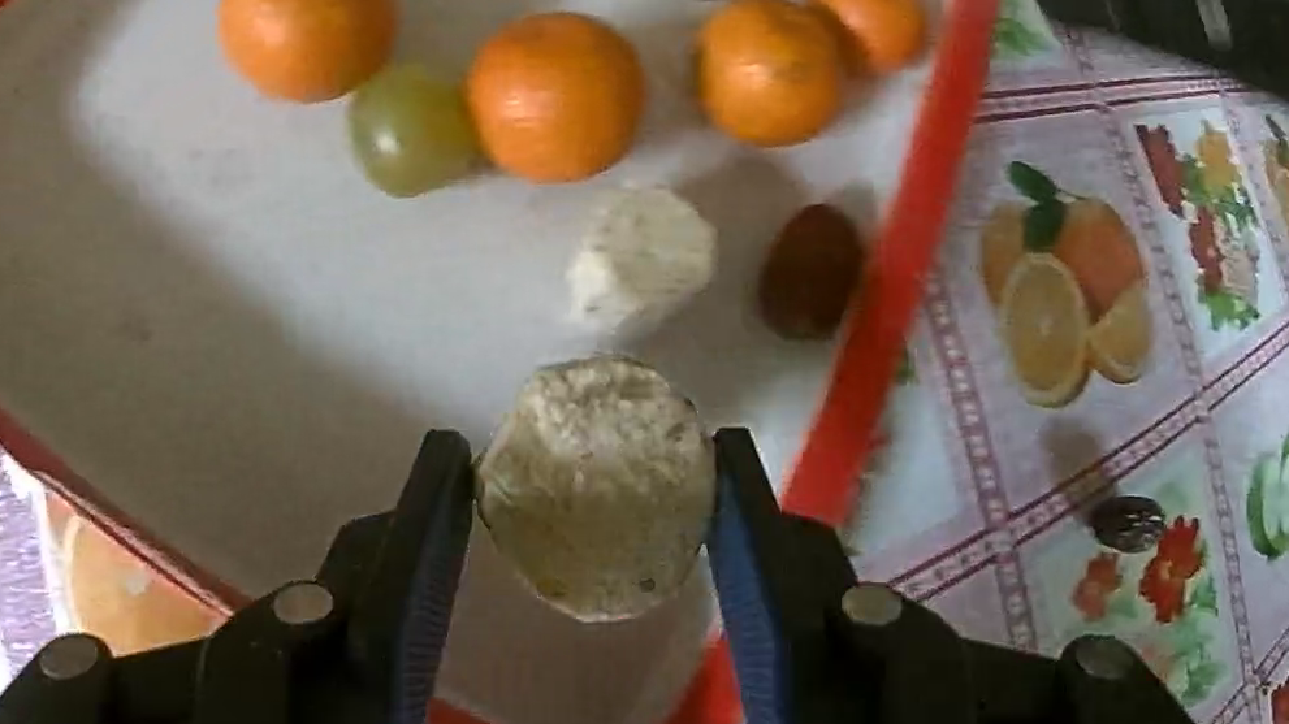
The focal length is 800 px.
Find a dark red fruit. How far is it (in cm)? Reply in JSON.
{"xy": [809, 267], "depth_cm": 16.7}
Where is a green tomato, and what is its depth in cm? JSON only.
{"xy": [407, 129], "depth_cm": 14.2}
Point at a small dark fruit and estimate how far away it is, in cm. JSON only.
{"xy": [1123, 520], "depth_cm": 18.5}
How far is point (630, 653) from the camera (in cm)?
14.3
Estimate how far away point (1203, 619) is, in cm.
19.6
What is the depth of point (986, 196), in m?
0.22
